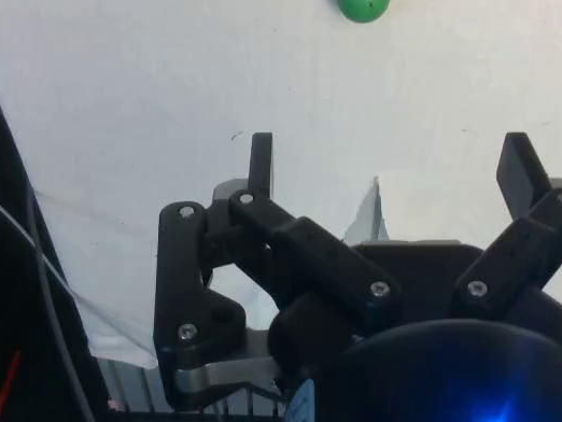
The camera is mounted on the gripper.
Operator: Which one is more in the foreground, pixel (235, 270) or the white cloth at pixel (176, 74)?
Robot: The white cloth at pixel (176, 74) is nearer the lens.
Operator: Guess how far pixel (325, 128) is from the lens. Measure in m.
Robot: The depth is 0.64 m.
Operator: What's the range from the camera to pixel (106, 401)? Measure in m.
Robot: Roughly 1.05 m.
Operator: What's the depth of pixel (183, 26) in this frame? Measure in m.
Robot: I'd say 0.58 m.
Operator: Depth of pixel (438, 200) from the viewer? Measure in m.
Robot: 0.70 m.
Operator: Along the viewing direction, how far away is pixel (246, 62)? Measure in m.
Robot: Pixel (246, 62) sits about 0.60 m away.
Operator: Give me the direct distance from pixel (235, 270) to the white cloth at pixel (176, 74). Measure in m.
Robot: 0.27 m or so.
